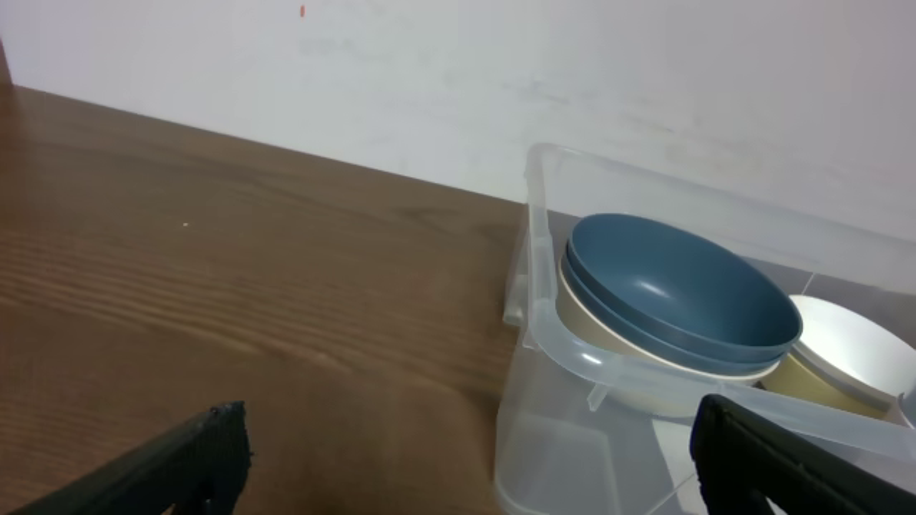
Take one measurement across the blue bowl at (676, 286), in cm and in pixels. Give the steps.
True size: about 15.7 cm
Edges: (567, 254), (800, 326)
Size in pixels = sqrt((800 - 567)^2 + (326 - 254)^2) = 244 px
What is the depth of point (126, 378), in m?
0.274
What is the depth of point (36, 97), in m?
0.559
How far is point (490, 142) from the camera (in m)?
0.582
